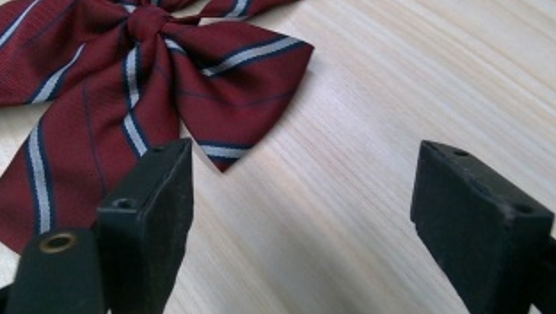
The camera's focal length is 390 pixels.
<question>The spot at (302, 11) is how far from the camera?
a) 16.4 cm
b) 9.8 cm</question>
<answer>a)</answer>
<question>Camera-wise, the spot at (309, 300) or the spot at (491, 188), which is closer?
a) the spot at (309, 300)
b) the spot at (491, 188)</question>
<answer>b)</answer>
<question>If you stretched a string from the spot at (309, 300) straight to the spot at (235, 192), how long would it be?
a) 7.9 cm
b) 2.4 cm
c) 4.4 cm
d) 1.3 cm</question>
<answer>c)</answer>
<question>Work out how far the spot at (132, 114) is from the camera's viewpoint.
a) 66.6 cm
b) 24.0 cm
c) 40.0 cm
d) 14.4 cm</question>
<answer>d)</answer>
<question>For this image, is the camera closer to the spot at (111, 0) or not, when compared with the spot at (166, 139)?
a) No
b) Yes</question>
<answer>a)</answer>
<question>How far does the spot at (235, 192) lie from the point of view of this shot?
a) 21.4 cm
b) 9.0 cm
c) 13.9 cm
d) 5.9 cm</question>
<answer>c)</answer>
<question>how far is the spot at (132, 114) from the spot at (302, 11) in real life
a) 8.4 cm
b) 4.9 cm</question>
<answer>a)</answer>
